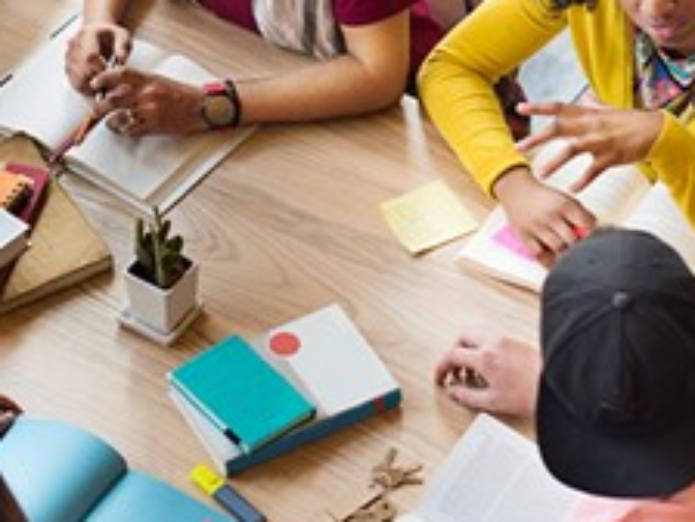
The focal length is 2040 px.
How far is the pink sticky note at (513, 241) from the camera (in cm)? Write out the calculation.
Edge pixels: (501, 224), (534, 259)
Actual size ≈ 6.2 cm
Size in the image = √((534 − 501)² + (259 − 224)²) = 48 px
Distance from the camera = focal length × actual size ÷ size in the image = 2040 × 6.2 ÷ 48 = 263.5 cm
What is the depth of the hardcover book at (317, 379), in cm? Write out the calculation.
Edge pixels: (187, 424), (372, 346)
Actual size ≈ 24.4 cm
Size in the image = √((372 − 187)² + (424 − 346)²) = 201 px
Distance from the camera = focal length × actual size ÷ size in the image = 2040 × 24.4 ÷ 201 = 247.6 cm
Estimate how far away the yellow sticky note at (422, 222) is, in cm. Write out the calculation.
Edge pixels: (391, 234), (464, 203)
Actual size ≈ 10.6 cm
Size in the image = √((464 − 391)² + (234 − 203)²) = 79 px
Distance from the camera = focal length × actual size ÷ size in the image = 2040 × 10.6 ÷ 79 = 273.7 cm
